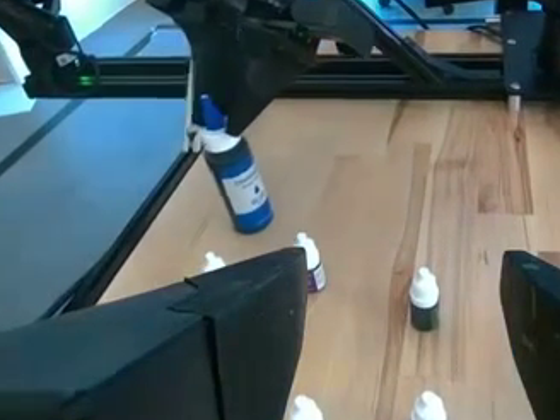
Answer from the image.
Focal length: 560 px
Taking 13 inches as the threshold, is pixel (291,195) beyond it from the camera? Answer: Yes.
is pixel (147,11) closer than 60 inches to the camera Answer: No.
What is the distance between the camera and pixel (185,156)? Answer: 22.1 inches.
